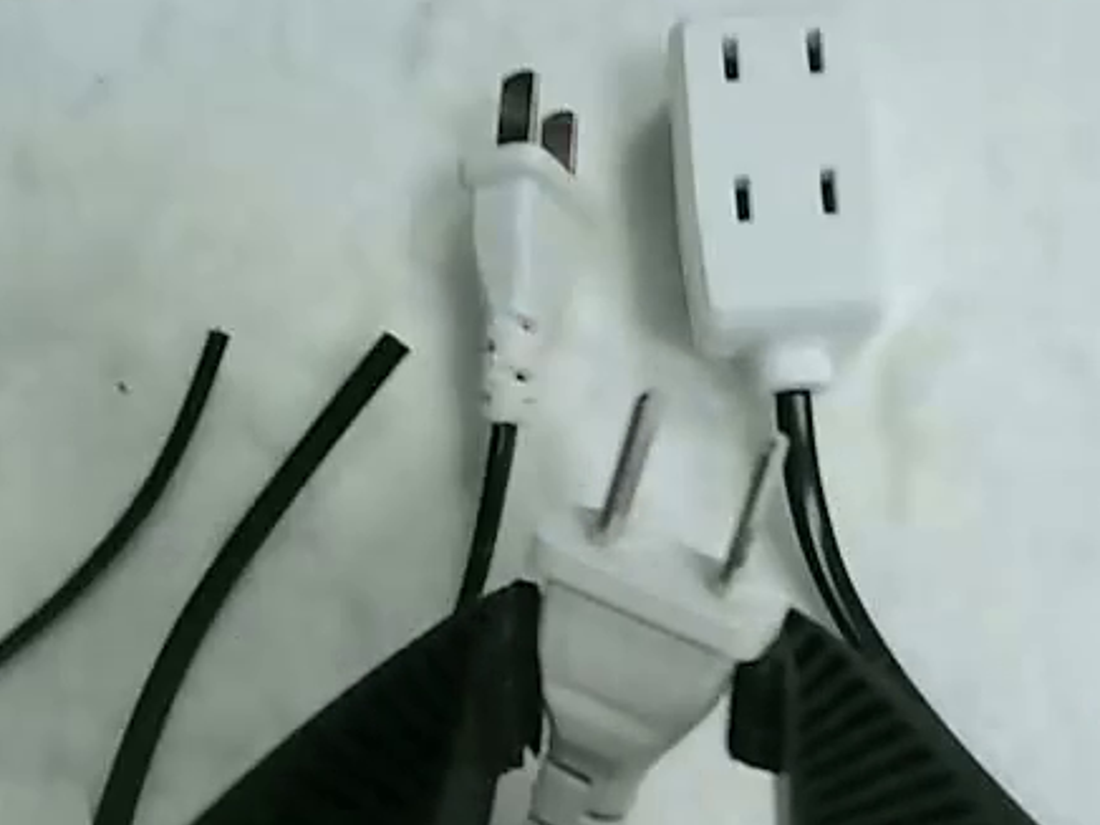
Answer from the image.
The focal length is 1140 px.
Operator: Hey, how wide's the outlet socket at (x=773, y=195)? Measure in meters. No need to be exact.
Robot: Roughly 0.03 m
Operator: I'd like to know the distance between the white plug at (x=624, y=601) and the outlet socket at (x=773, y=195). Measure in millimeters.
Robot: Roughly 67 mm
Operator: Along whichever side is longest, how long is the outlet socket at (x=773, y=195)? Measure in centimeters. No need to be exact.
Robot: Roughly 5 cm
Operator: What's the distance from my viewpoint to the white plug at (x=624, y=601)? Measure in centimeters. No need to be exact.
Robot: Roughly 12 cm
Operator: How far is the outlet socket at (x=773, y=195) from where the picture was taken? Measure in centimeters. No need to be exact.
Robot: Roughly 16 cm
